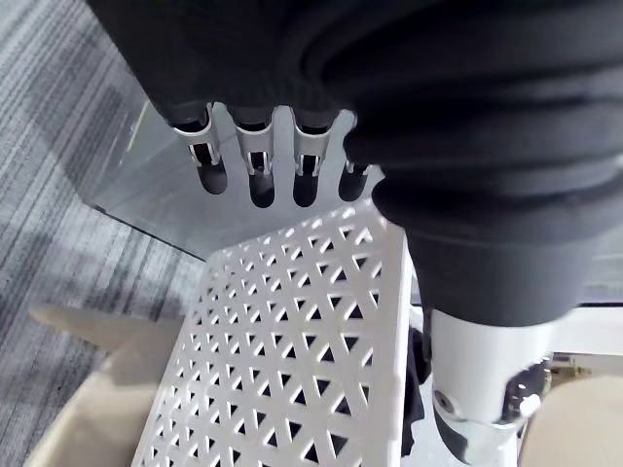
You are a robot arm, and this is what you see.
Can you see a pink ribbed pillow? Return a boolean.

False

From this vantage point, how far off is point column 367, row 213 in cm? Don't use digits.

Nineteen centimetres

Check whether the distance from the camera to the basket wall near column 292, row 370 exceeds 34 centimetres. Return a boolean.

False

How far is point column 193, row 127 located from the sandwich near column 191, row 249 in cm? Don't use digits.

Sandwich not visible

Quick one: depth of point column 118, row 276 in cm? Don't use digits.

Fifty centimetres

